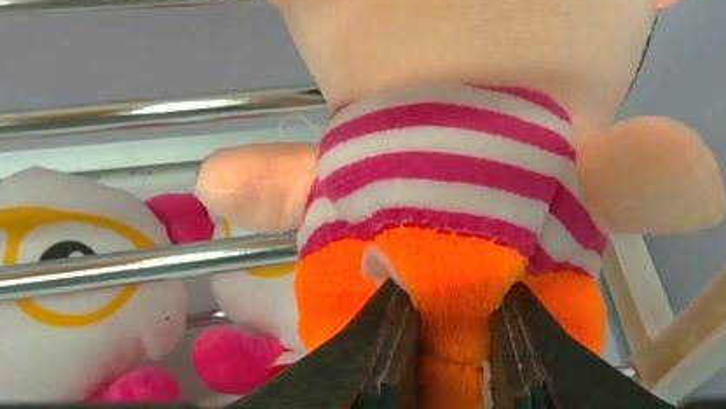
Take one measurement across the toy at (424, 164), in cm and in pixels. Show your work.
Real size: about 11.2 cm
Edges: (200, 171), (712, 156)
Apparent size = sqrt((712 - 200)^2 + (171 - 156)^2) = 512 px
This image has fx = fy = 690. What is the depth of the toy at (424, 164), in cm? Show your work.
Depth = focal length * real size / apparent size = 690 * 11.2 / 512 = 15.1 cm
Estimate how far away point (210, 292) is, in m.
0.299
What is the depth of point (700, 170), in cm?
14.2
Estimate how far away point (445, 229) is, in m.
0.129
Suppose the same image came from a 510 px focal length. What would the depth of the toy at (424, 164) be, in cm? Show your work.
Depth = focal length * real size / apparent size = 510 * 11.2 / 512 = 11.2 cm
